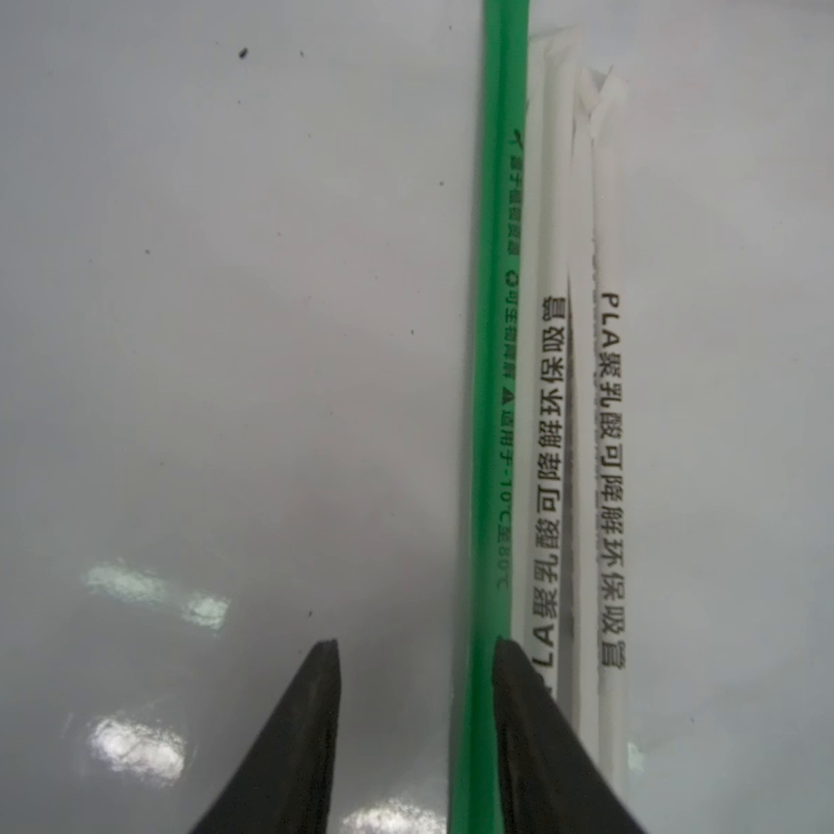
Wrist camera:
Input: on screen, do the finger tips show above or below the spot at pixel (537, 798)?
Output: above
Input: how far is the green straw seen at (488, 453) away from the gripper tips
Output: 4.8 centimetres
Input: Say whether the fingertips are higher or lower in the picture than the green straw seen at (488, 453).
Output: lower
